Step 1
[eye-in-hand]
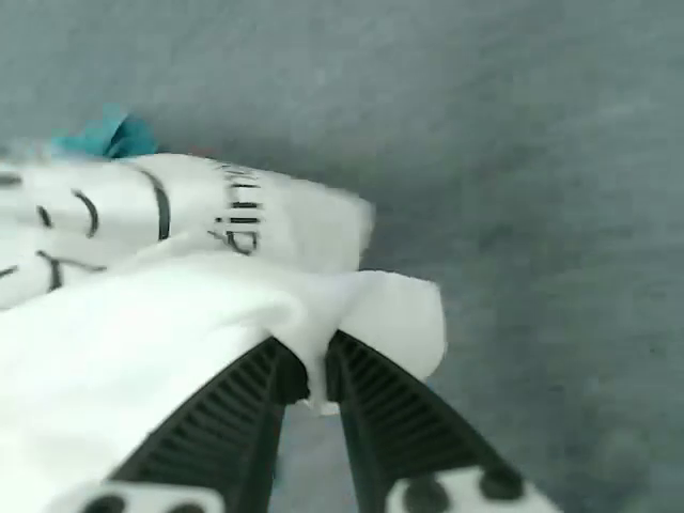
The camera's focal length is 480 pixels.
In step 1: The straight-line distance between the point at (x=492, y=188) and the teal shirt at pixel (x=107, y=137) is 20.9 centimetres.
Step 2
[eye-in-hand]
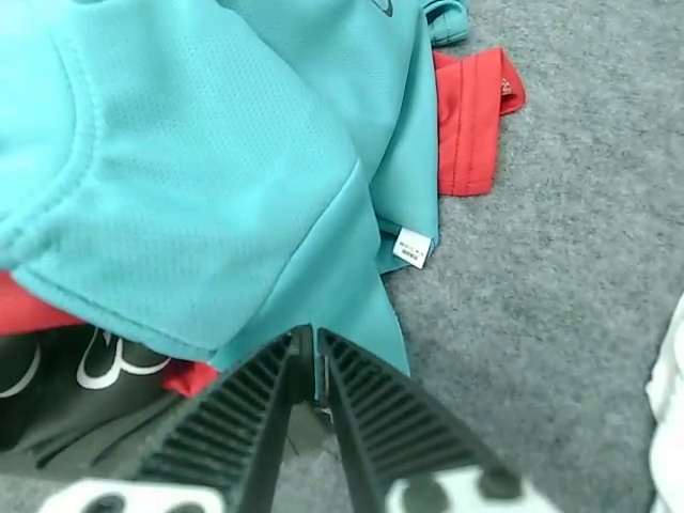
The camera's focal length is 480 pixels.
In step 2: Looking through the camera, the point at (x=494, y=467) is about 8.0 centimetres away.
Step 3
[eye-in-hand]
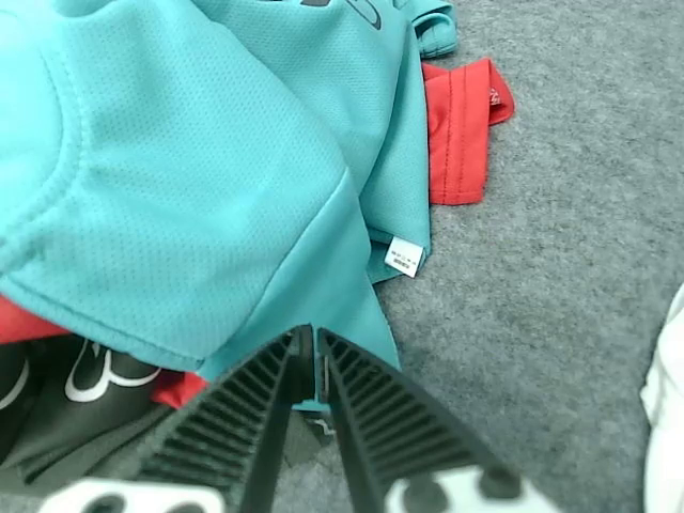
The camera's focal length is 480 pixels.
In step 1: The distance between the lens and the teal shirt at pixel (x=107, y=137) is 26.6 centimetres.
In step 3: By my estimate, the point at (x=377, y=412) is 9.6 centimetres from the camera.
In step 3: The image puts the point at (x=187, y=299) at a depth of 11.0 centimetres.
